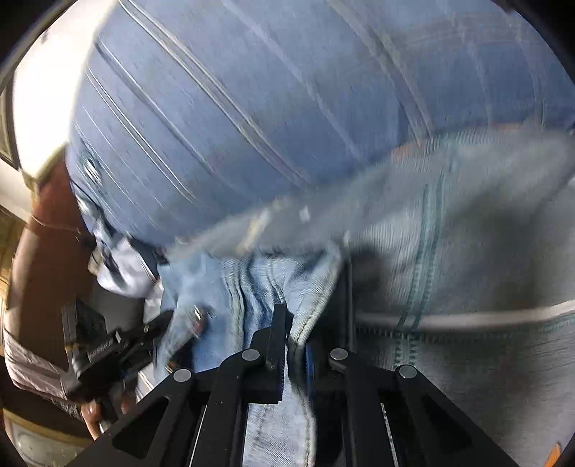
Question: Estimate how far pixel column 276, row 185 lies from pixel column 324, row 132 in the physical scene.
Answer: 9.5 centimetres.

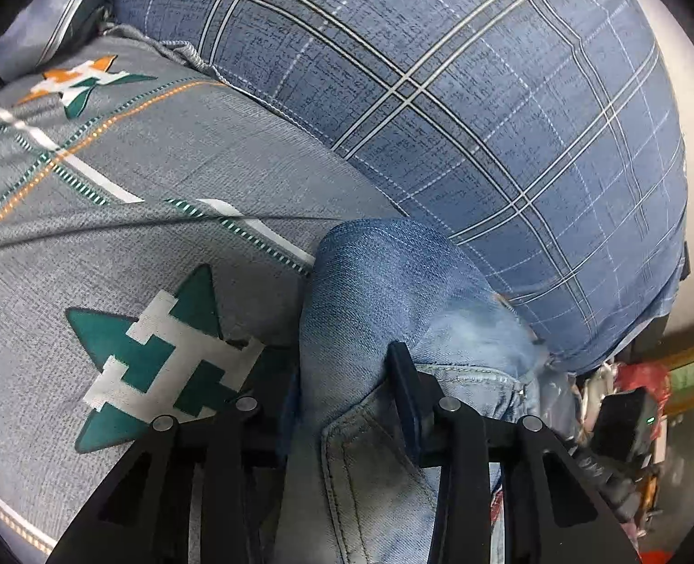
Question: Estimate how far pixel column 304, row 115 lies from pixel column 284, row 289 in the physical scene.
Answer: 15.1 centimetres.

